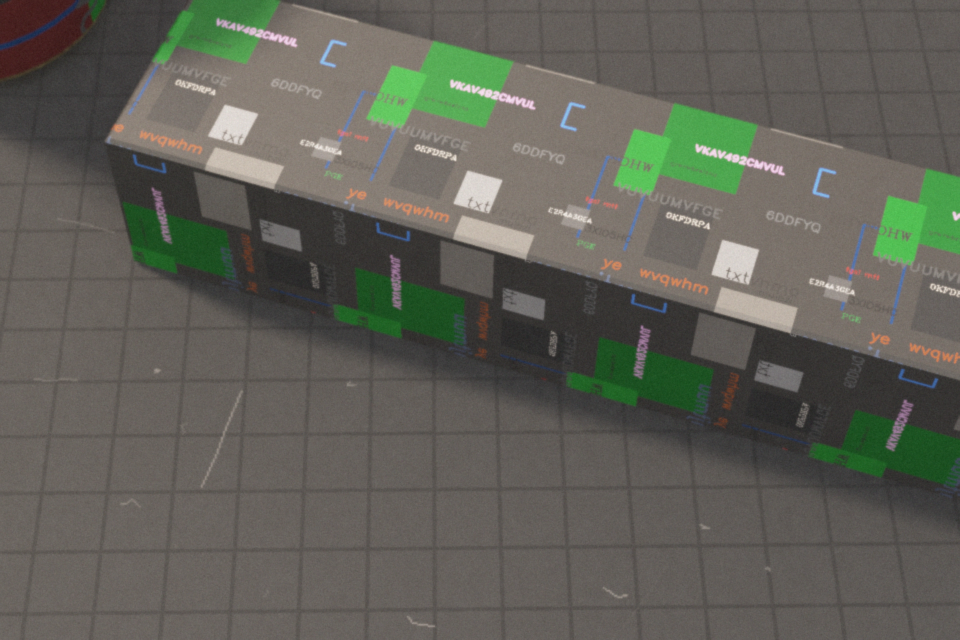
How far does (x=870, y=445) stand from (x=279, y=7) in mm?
151

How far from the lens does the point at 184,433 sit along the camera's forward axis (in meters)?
0.361

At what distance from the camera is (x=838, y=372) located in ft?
1.091

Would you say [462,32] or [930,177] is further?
[462,32]

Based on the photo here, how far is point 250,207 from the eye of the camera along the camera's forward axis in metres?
0.352

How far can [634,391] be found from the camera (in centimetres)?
36.1

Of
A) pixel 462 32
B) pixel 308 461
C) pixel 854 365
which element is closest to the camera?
pixel 854 365

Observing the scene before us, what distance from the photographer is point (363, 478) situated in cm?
35.6

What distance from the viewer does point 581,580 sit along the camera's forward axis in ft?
1.129

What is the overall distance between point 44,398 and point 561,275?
112 mm

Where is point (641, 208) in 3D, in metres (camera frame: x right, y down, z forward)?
(0.031, -0.022, 0.342)

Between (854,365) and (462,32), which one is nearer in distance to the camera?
(854,365)

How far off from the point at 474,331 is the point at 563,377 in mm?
21

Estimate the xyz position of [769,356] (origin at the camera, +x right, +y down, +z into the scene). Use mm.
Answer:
(55, 7, 336)

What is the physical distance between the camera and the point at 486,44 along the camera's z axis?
42.2 cm

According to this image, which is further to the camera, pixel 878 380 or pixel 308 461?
pixel 308 461

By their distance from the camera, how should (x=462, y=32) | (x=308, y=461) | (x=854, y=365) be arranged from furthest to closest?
(x=462, y=32) > (x=308, y=461) > (x=854, y=365)

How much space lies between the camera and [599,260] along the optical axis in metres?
0.335

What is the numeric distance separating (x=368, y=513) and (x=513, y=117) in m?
0.084

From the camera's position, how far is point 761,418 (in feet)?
1.160

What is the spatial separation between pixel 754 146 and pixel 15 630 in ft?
0.563

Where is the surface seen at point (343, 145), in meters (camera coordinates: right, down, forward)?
(-0.027, -0.035, 0.350)

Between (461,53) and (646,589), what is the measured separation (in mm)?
115
